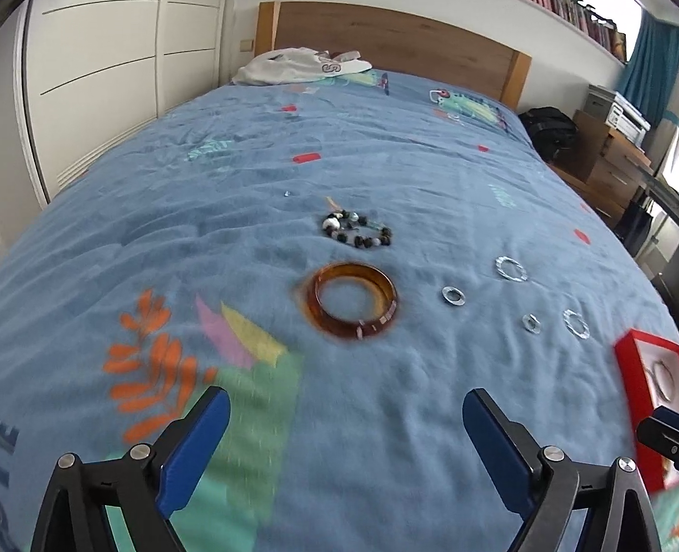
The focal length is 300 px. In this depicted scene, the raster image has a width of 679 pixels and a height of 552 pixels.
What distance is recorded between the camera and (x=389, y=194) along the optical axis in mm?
383

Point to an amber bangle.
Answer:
(351, 306)

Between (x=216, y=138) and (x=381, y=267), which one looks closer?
(x=381, y=267)

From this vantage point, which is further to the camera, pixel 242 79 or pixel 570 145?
pixel 570 145

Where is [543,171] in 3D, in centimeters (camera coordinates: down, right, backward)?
(-35.0, 64.1, -74.3)

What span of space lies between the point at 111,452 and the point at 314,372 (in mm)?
164

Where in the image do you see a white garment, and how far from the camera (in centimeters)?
(299, 66), 106.8 centimeters

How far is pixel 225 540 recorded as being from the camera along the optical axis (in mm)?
109

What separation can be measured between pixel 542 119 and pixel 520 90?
8.40 inches

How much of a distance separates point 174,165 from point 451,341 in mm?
461

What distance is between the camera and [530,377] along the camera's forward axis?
20.9 cm

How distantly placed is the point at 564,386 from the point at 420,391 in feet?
0.49

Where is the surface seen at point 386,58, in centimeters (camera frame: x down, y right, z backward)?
(-120.9, 24.5, -130.5)

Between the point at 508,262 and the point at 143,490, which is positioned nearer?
the point at 143,490

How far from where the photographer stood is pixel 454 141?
692 mm

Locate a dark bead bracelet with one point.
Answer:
[358,228]

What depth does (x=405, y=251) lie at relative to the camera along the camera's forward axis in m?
0.30

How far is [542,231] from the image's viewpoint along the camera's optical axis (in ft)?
1.36

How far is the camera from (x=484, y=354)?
8.77 inches

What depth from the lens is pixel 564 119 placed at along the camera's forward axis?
1.20 m
